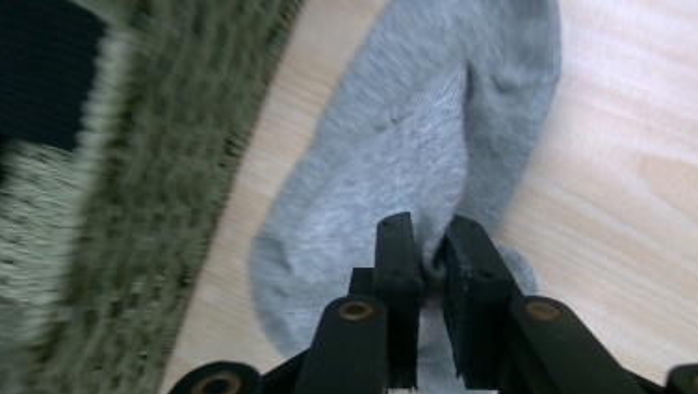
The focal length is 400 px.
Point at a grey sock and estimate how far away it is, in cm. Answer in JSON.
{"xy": [461, 38], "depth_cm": 12.4}
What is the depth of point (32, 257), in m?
0.095
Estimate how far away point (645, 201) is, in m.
0.138
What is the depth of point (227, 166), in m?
0.149
